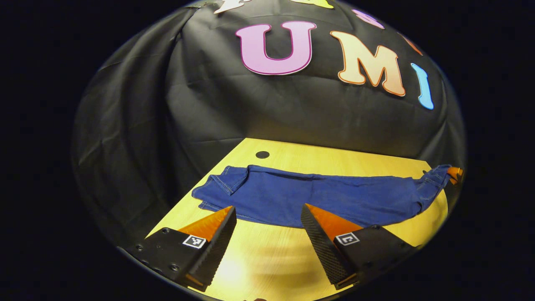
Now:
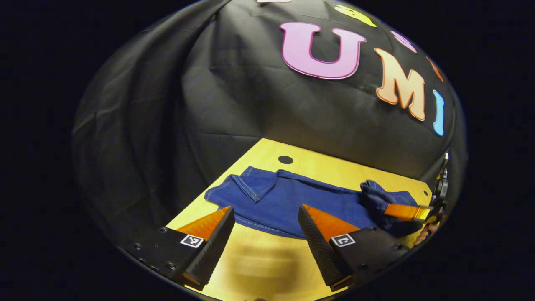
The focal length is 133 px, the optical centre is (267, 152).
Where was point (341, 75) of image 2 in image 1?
[298, 68]
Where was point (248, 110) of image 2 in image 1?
[226, 116]
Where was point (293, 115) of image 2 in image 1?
[264, 113]
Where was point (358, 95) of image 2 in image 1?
[321, 82]
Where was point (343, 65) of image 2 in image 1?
[298, 57]
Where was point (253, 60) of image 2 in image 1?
[219, 71]
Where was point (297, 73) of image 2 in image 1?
[259, 75]
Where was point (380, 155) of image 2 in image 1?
[361, 138]
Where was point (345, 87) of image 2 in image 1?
[305, 78]
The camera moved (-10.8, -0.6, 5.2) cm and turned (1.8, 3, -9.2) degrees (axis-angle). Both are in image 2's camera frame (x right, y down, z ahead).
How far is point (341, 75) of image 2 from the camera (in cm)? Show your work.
Match in image 1: (298, 68)
Lens distortion: too large to triangulate
Estimated depth ≈ 32.9 cm
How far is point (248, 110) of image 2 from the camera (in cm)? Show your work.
Match in image 1: (226, 116)
Lens distortion: too large to triangulate
Estimated depth ≈ 51.2 cm
